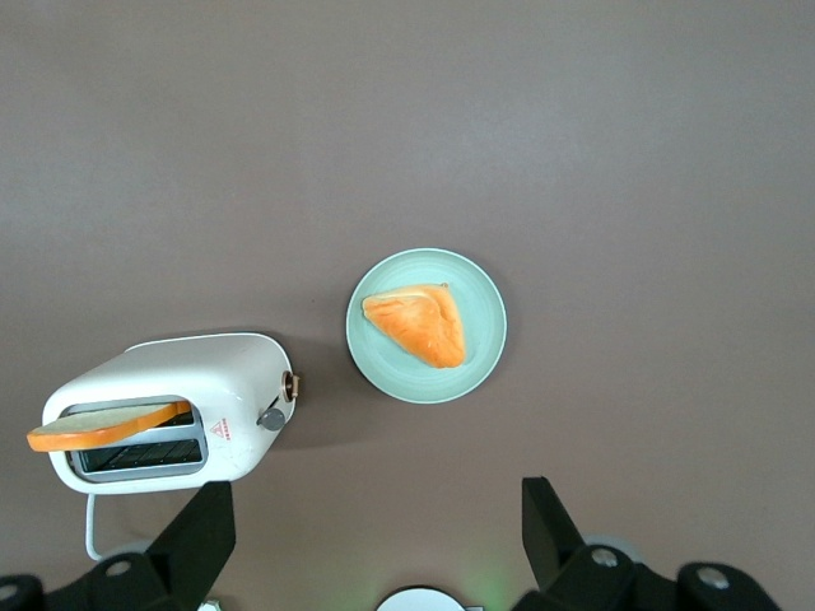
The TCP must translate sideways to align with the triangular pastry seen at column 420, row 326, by 1.7 centimeters to the right.
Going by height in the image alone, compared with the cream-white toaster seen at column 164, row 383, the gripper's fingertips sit lower.
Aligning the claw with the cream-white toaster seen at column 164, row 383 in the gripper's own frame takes 24.1 centimeters to the left and 6.7 centimeters down.
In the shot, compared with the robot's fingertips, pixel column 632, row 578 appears lower.
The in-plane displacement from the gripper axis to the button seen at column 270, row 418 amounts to 14.0 centimeters to the left and 10.7 centimeters down.
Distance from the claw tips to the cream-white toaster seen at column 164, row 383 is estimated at 41.1 centimeters.
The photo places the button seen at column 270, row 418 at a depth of 50.7 centimeters.
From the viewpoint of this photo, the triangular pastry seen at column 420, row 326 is 59.0 centimeters away.
